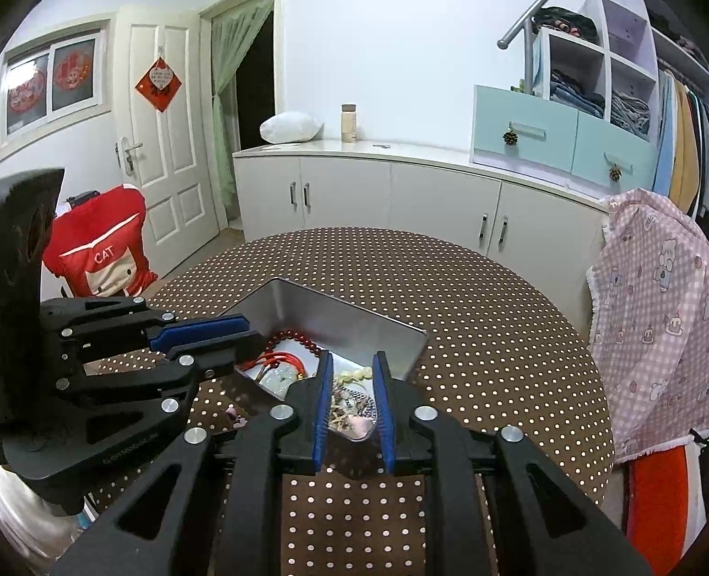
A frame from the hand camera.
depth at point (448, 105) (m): 1.041
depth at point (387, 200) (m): 0.963
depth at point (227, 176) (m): 2.056
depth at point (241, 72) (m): 1.613
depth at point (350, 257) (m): 0.404
